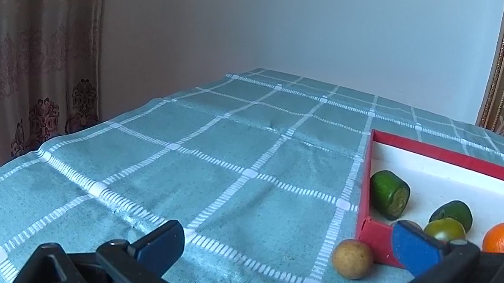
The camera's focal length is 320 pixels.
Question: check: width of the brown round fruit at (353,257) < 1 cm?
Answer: No.

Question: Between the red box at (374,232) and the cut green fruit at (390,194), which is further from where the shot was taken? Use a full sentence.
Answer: Of the cut green fruit at (390,194) and the red box at (374,232), the one sitting further away is the cut green fruit.

